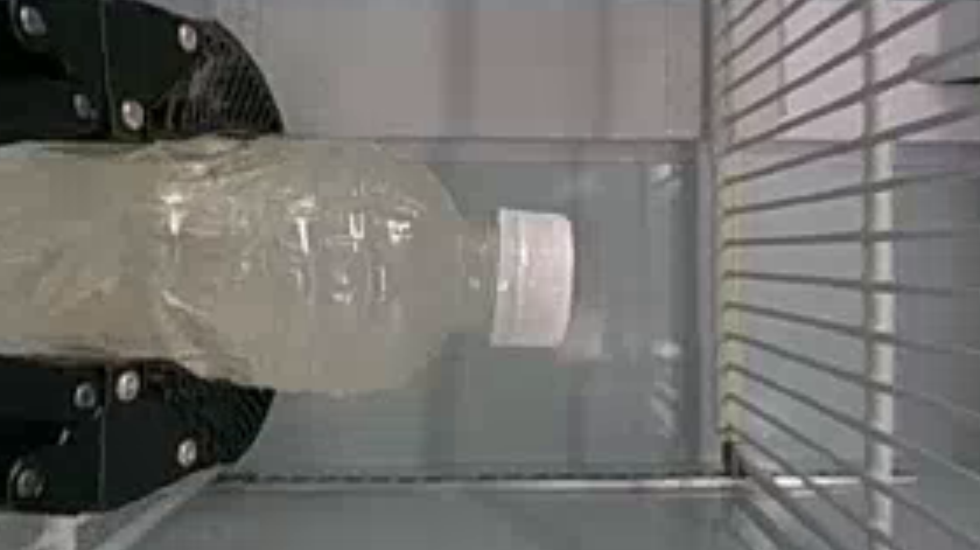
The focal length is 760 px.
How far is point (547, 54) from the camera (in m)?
0.44
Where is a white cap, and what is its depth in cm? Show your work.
Location: (533, 271)
Edge pixels: (530, 343), (538, 214)
Apparent span = √((538 − 530)² + (343 − 214)²) = 129 px
Actual span ≈ 2.9 cm
Depth = focal length × actual span / apparent span = 760 × 2.9 / 129 = 17.1 cm
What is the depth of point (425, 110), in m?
0.43
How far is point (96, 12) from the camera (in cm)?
12.5
